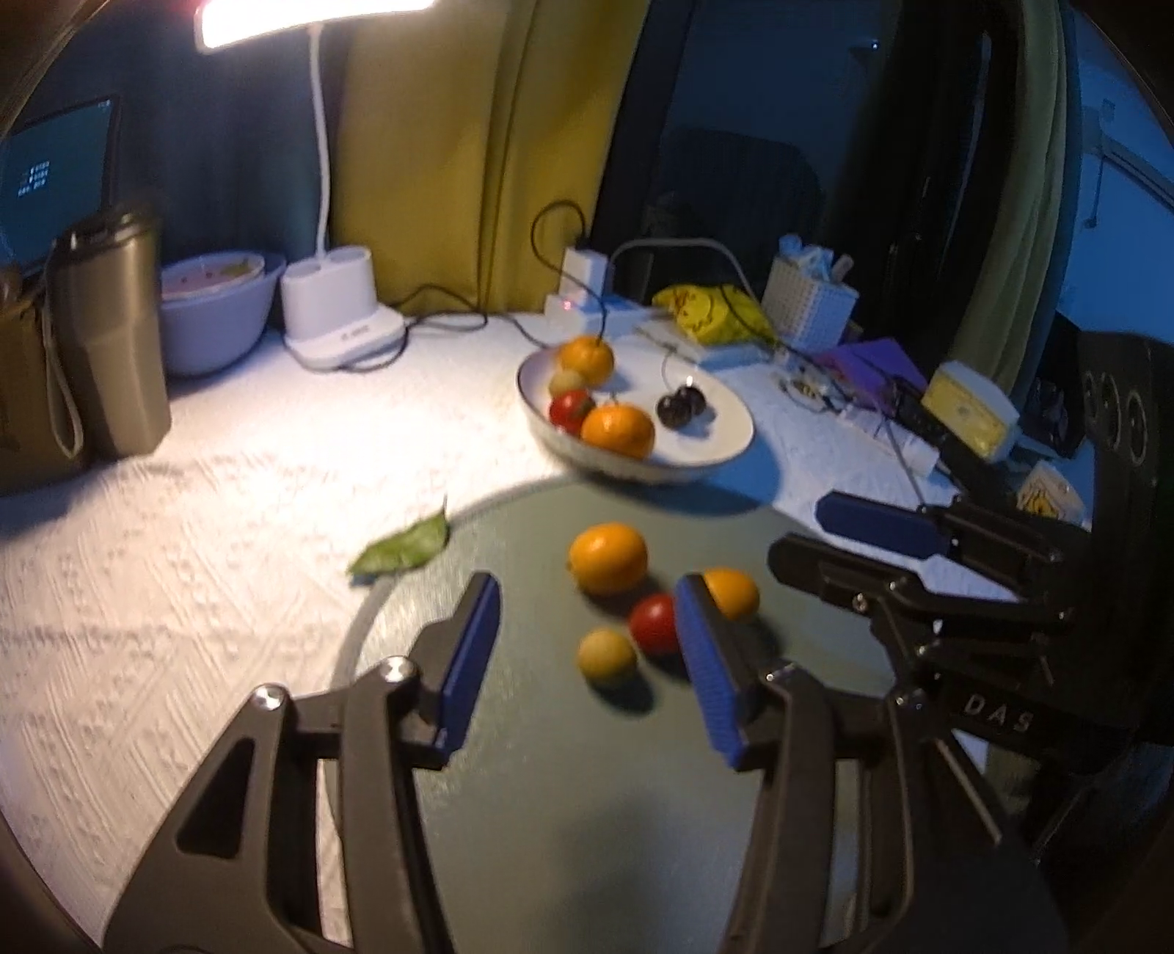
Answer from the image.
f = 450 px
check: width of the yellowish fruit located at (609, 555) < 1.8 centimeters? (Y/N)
N
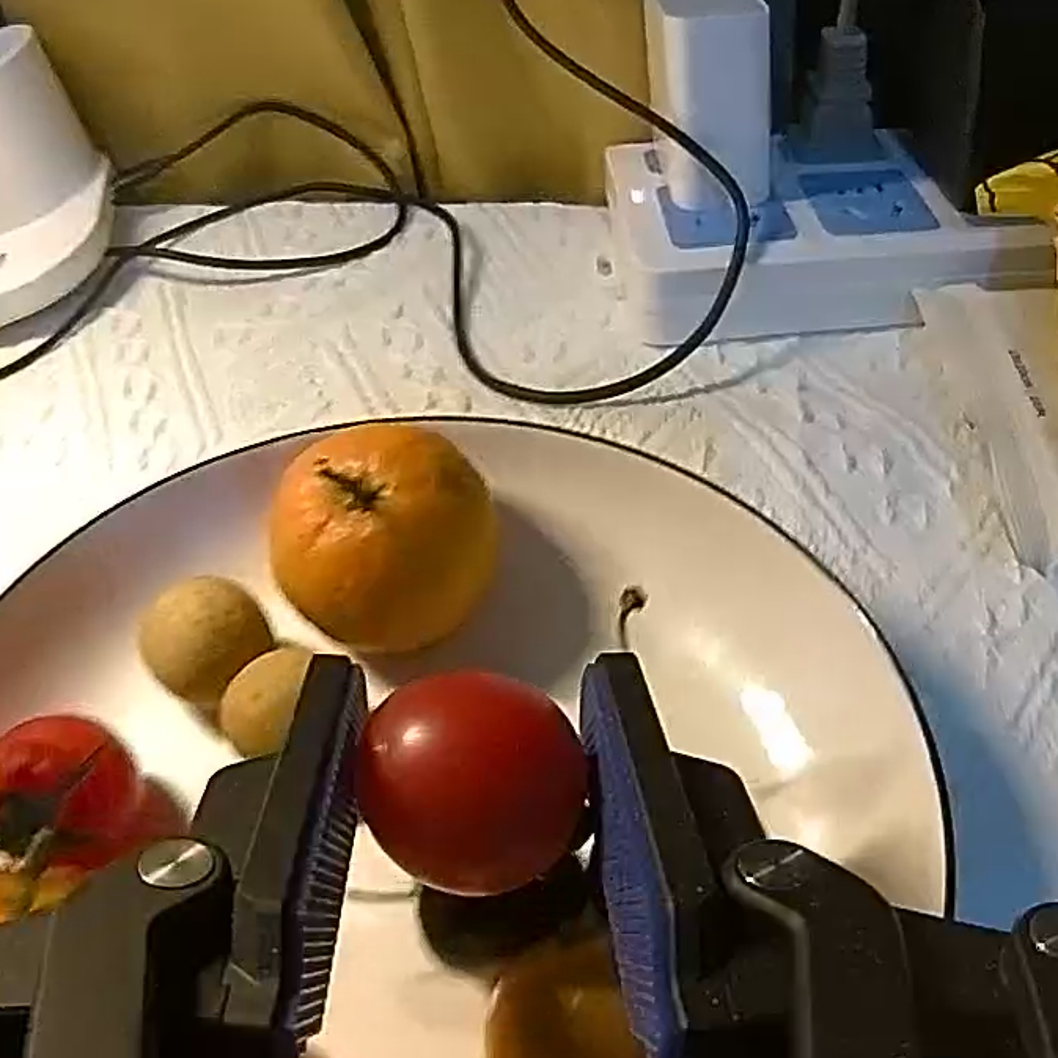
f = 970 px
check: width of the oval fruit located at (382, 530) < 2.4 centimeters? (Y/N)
N
